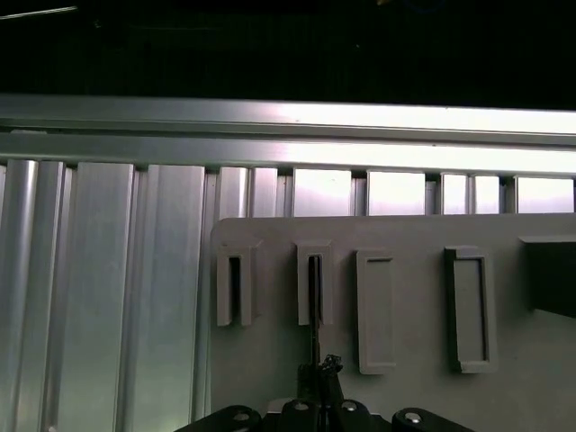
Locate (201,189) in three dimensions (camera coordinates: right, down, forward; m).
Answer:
(-0.046, -0.017, 0.190)

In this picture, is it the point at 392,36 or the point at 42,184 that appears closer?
the point at 42,184

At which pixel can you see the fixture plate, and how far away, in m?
(405,396), 0.178 m

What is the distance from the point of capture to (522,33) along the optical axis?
2.935 ft

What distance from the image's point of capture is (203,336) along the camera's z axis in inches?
7.30

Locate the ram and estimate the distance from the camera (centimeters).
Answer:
(315, 310), 16.6 centimeters

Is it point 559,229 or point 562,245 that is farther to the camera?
point 559,229

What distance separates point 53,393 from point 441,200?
0.230 meters

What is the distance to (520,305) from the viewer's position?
0.590 ft

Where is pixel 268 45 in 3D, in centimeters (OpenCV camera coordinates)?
(-4.6, -44.1, 89.3)

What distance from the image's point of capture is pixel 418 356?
17.9 centimetres

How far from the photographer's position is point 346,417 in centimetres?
10.4

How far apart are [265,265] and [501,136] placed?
0.144 meters

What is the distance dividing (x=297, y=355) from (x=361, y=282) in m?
0.050

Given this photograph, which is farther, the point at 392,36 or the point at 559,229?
the point at 392,36

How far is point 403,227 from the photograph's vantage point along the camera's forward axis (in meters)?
0.182

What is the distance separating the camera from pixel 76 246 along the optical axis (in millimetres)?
189

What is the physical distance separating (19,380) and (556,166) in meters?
0.308

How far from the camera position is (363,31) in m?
0.903
